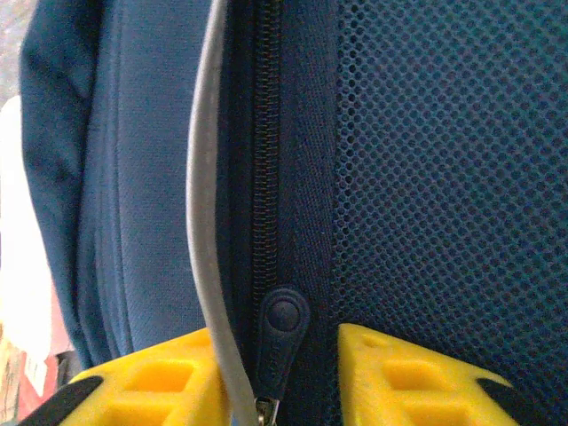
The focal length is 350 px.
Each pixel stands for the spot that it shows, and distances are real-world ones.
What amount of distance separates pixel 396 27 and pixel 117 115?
3.77 inches

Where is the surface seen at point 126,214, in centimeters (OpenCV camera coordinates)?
(-5.6, 0.1, 12.0)

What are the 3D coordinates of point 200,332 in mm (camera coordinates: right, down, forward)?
(-21, 30, 84)

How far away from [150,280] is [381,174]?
0.273ft

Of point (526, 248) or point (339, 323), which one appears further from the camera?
point (339, 323)

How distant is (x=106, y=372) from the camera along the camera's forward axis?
2.58 inches

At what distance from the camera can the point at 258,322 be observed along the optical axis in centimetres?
9.8

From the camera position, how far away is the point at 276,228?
0.328 ft

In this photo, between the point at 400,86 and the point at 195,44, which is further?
the point at 195,44

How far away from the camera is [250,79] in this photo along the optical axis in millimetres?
96

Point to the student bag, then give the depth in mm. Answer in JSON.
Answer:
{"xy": [116, 177], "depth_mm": 122}

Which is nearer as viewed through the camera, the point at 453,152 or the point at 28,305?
the point at 453,152

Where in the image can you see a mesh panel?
(444,160)

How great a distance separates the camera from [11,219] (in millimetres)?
279

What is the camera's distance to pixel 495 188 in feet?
0.256

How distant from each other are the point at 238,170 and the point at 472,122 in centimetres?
6.0

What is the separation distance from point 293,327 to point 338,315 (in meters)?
0.013

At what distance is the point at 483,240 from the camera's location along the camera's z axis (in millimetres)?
81

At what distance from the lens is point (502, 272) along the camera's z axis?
79mm
